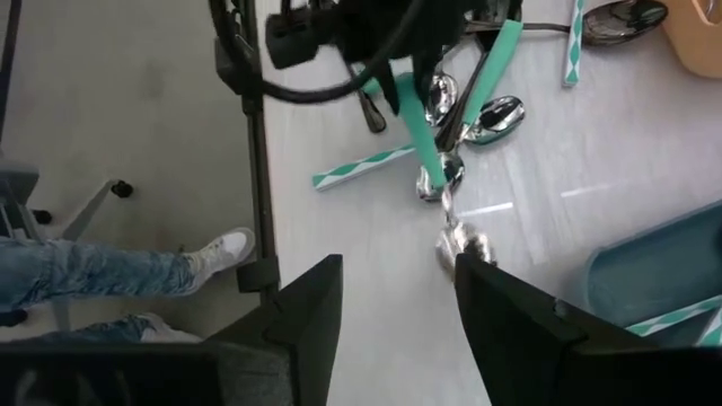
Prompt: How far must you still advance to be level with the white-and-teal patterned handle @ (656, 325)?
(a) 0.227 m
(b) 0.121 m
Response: (b) 0.121 m

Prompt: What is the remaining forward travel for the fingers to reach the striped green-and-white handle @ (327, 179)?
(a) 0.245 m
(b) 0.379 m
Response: (a) 0.245 m

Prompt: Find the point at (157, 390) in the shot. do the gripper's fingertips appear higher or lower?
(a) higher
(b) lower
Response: (a) higher

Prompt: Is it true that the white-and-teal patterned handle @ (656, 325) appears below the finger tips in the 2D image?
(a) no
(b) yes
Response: (b) yes

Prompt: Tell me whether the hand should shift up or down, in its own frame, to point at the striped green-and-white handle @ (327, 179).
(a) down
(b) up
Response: (a) down

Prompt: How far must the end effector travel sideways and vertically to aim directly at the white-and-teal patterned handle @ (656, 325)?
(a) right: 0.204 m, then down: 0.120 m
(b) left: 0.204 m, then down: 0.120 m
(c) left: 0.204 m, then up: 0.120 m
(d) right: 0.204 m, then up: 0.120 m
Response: (a) right: 0.204 m, then down: 0.120 m

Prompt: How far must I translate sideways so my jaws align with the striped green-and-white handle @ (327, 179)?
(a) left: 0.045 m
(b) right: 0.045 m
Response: (a) left: 0.045 m

